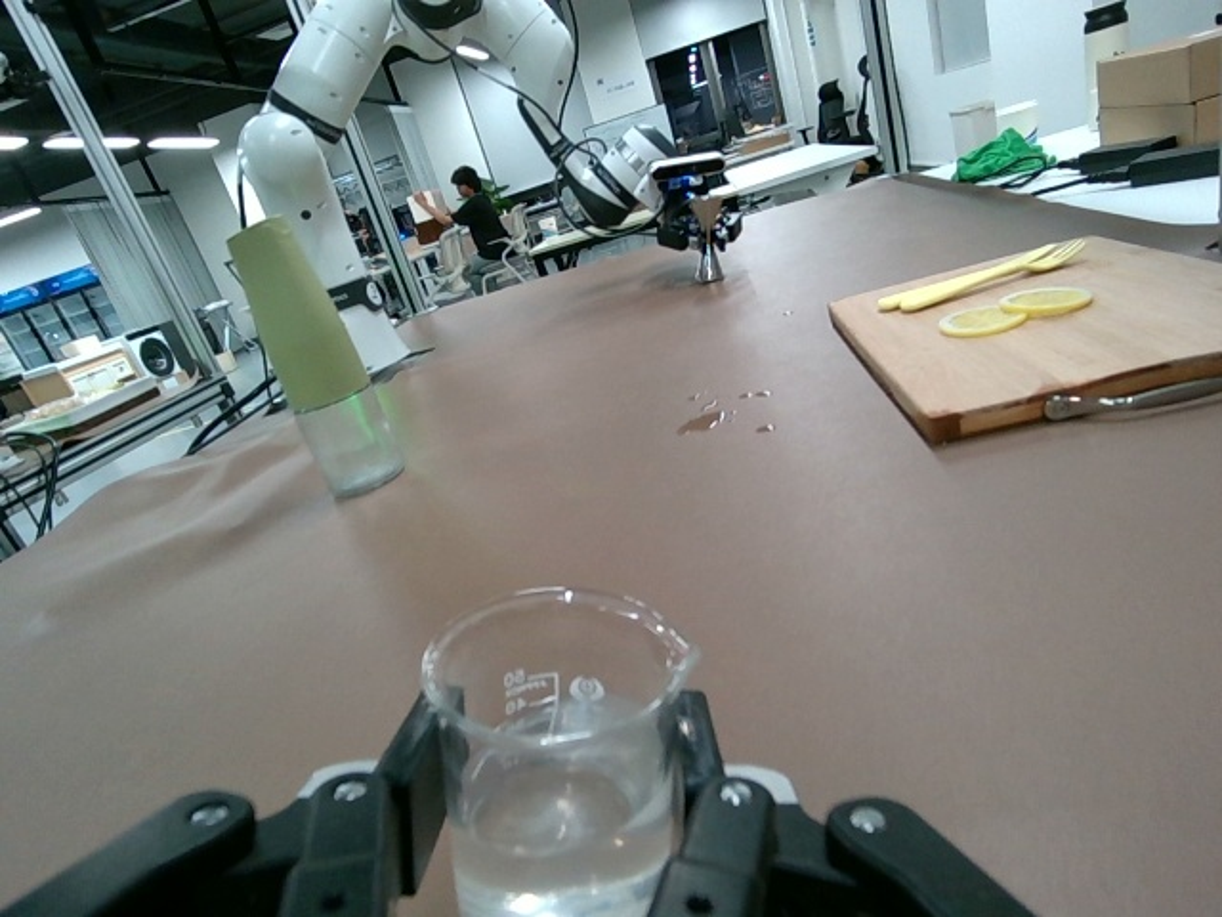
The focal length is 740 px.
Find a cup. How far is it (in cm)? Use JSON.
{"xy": [554, 686], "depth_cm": 16.4}
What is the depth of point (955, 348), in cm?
49.6
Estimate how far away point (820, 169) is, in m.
2.606
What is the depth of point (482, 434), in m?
0.703
